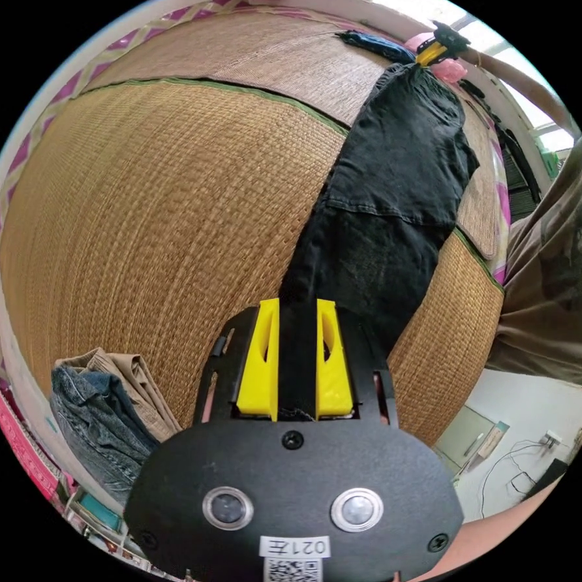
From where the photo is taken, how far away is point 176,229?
19.6cm

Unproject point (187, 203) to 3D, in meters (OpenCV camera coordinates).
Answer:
(-0.130, -0.111, 0.196)

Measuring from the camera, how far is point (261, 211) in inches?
8.21

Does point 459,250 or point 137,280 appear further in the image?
point 459,250

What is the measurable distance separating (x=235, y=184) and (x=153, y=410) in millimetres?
323

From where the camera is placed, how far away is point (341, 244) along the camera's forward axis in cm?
21.2

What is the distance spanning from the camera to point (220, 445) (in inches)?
1.66

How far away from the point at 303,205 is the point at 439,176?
303mm

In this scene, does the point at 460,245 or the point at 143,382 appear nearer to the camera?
the point at 143,382

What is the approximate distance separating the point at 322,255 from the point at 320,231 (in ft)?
0.092

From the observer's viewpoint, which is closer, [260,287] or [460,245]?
[260,287]

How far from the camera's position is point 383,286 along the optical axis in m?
0.223

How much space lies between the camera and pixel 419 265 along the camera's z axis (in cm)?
23.1

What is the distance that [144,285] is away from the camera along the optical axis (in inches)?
7.60

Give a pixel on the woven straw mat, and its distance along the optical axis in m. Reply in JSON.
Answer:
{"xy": [153, 228], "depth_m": 0.192}

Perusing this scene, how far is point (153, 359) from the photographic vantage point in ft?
0.646

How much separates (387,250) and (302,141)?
195mm

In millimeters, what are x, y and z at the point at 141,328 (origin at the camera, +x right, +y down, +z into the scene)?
(-199, 47, 194)

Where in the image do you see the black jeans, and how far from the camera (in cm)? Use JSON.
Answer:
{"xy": [387, 196], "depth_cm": 22.5}
